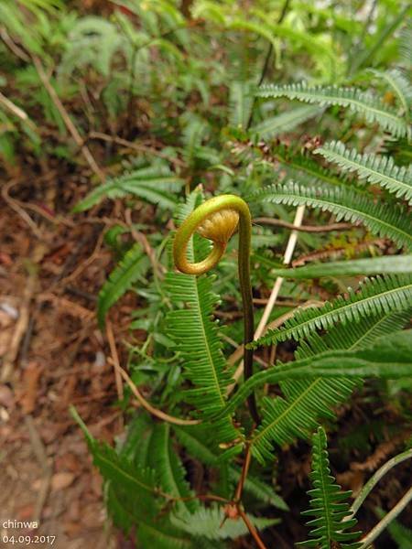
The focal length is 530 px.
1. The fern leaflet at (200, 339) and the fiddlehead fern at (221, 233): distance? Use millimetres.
124 millimetres
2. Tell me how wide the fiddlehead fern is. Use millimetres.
44 millimetres
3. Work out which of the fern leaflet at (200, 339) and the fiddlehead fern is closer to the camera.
the fiddlehead fern
